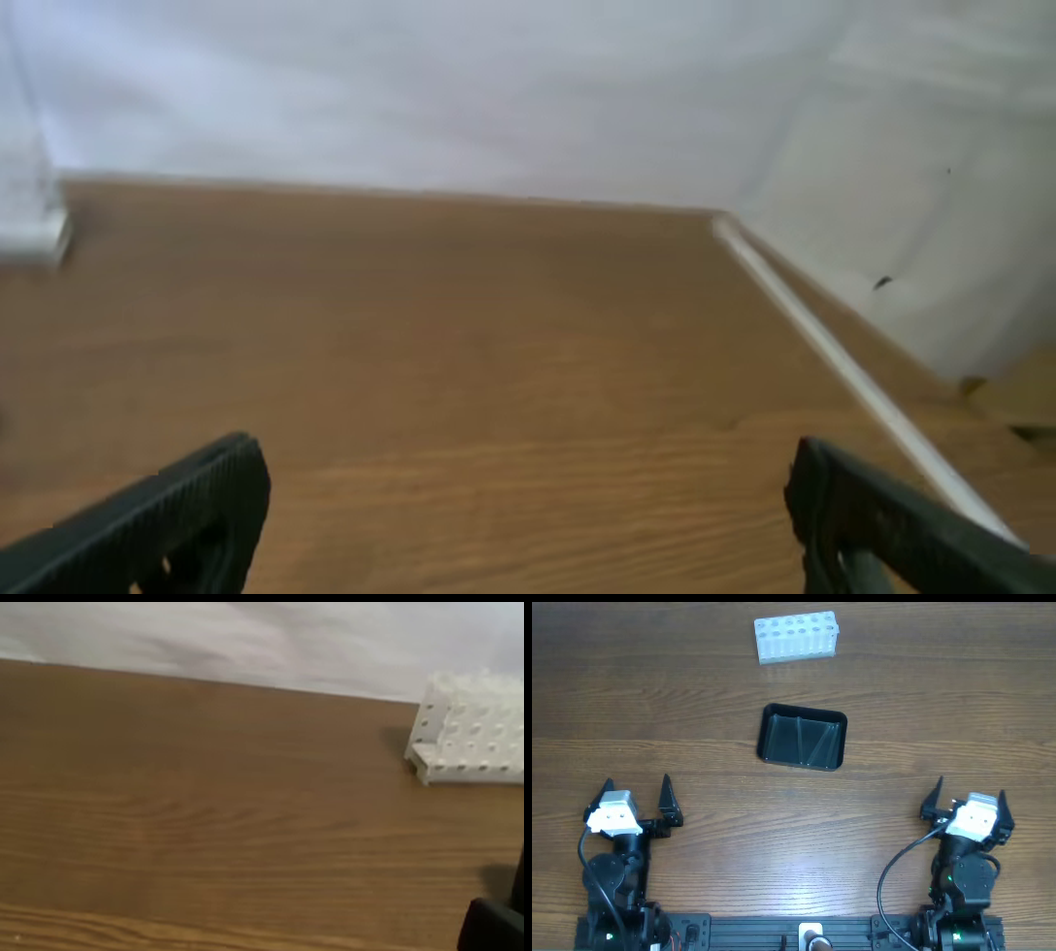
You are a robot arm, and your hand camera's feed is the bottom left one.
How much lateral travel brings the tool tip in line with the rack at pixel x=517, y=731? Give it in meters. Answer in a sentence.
The left/right displacement of the rack at pixel x=517, y=731 relative to the tool tip is 0.261 m to the right.
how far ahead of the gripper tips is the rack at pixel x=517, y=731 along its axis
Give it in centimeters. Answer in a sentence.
For the fingertips to be even with the rack at pixel x=517, y=731, the arm must advance 33.8 cm.
